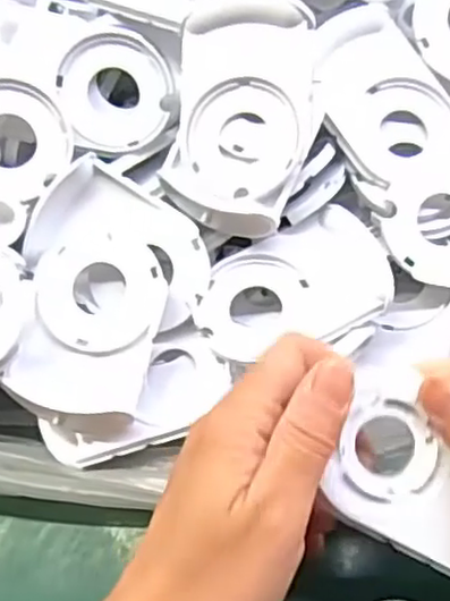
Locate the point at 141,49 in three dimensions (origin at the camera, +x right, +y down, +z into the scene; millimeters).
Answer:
(-39, -116, 361)

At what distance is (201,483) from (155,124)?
0.190 meters

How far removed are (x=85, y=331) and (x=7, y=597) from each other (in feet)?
0.372

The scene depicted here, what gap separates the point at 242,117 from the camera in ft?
1.102

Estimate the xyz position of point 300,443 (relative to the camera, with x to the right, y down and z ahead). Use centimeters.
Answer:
(2.4, 4.5, 23.4)

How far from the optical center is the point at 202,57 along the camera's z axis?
1.113ft

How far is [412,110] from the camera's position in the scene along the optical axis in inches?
13.82

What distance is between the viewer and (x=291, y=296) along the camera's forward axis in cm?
33.1

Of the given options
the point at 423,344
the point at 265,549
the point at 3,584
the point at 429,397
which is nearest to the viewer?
the point at 265,549

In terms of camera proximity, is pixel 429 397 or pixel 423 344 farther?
pixel 423 344

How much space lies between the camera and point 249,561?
22.0cm

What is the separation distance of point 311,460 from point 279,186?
13.6cm

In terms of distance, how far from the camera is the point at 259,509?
224 mm

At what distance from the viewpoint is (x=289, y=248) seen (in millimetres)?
339

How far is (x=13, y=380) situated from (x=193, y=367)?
0.249 feet

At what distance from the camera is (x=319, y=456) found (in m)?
0.235

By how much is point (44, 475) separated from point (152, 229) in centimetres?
11.4

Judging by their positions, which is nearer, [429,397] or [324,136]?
[429,397]

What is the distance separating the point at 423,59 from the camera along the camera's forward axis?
35.5 cm

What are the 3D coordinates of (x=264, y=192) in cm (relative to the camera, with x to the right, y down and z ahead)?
(1.7, -4.6, 32.7)

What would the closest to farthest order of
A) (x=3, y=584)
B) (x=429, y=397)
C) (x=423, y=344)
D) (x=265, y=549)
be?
(x=265, y=549) → (x=429, y=397) → (x=3, y=584) → (x=423, y=344)

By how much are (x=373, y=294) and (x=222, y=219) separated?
0.075m

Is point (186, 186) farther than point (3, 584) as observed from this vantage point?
Yes
